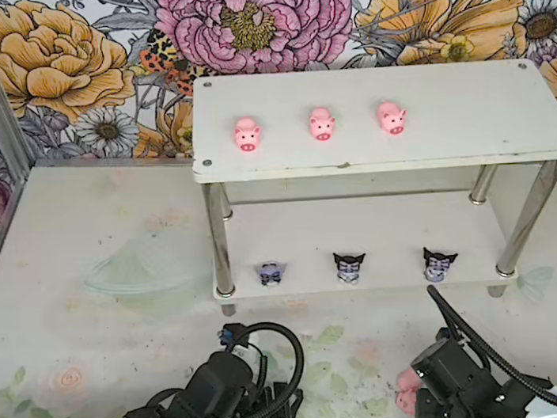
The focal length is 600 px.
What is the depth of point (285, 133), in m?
0.778
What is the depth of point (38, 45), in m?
1.050
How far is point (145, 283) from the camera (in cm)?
103.8
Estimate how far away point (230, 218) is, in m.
1.052
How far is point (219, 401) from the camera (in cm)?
68.0
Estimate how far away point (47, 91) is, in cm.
112.2
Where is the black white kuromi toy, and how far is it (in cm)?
(348, 266), 93.7 cm
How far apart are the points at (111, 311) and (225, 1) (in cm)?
55.0
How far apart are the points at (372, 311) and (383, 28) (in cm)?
48.7
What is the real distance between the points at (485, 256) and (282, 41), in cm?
51.0
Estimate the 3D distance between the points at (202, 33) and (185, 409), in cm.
64.9
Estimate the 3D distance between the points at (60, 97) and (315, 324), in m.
0.640
